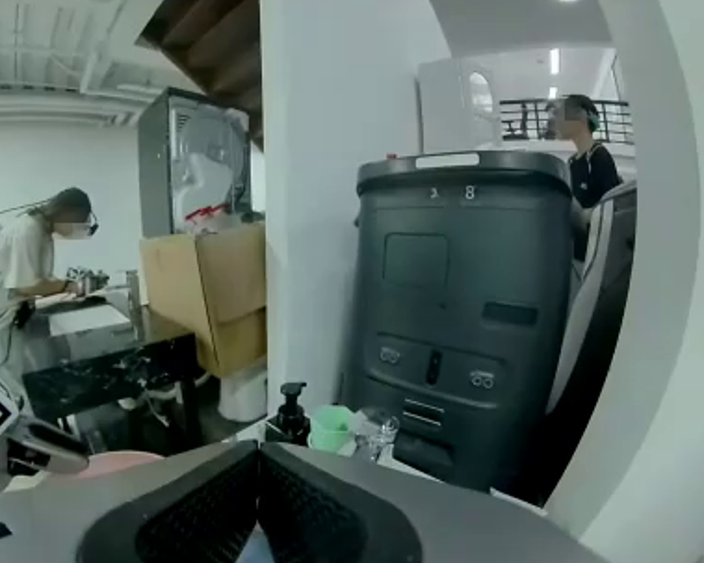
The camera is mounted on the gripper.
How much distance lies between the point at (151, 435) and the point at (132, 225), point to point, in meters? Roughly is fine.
2.7 meters
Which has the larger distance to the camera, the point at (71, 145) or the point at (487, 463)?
That's the point at (71, 145).
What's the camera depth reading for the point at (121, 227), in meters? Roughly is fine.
2.4 meters, roughly.
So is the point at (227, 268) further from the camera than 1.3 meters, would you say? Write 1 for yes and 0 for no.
0
